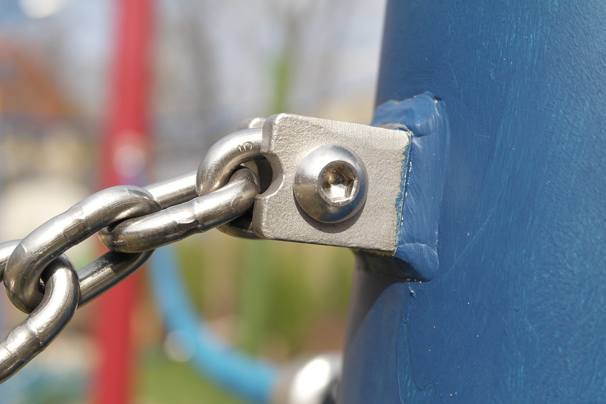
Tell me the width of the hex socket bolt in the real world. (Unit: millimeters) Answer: Around 14 mm.
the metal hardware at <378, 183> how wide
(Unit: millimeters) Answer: Around 24 mm.
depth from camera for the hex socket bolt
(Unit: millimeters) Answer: Around 155 mm.
